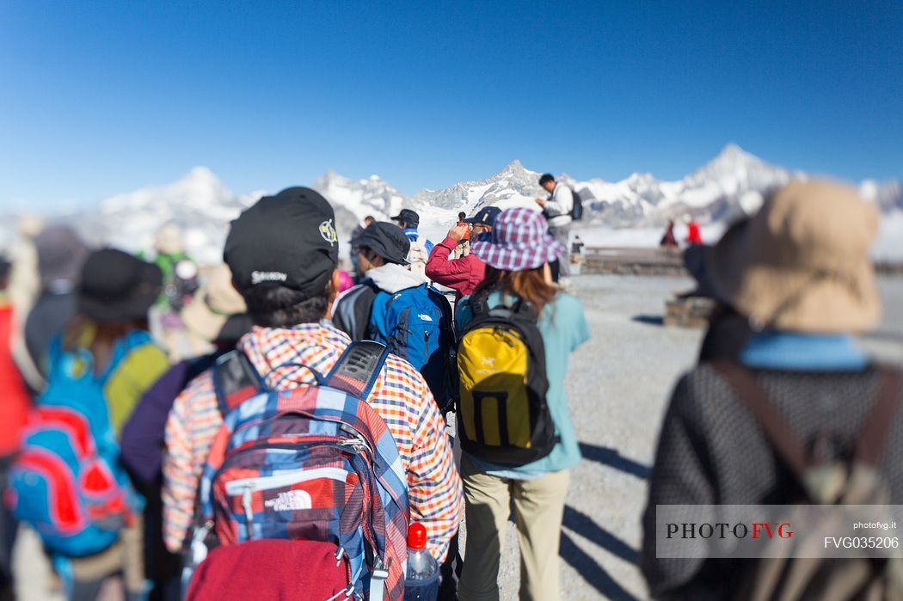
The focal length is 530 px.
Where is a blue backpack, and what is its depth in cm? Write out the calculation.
Position in the image: (73, 457)
Opposite edges: (68, 555), (80, 349)
Size in the image = sqrt((80 - 68)^2 + (555 - 349)^2) = 206 px
Physical size ≈ 38.4 cm
Depth = focal length * physical size / size in the image = 530 * 38.4 / 206 = 98.8 cm
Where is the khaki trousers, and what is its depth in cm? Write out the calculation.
Position in the image: (528, 524)
Opposite edges: (498, 598), (516, 481)
Size in the image = sqrt((516 - 498)^2 + (598 - 481)^2) = 118 px
Physical size ≈ 37.1 cm
Depth = focal length * physical size / size in the image = 530 * 37.1 / 118 = 166.6 cm
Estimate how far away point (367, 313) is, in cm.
216.8
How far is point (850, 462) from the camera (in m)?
0.806
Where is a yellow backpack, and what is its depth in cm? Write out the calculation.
Position in the image: (503, 386)
Opposite edges: (485, 292), (510, 463)
Size in the image = sqrt((510 - 485)^2 + (463 - 292)^2) = 173 px
Physical size ≈ 48.8 cm
Depth = focal length * physical size / size in the image = 530 * 48.8 / 173 = 149.5 cm
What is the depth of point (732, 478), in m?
0.855
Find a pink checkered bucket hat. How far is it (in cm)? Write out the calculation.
Position in the image: (519, 242)
Opposite edges: (470, 248), (563, 244)
Size in the image = sqrt((563 - 470)^2 + (248 - 244)^2) = 93 px
Physical size ≈ 26.7 cm
Depth = focal length * physical size / size in the image = 530 * 26.7 / 93 = 152.2 cm
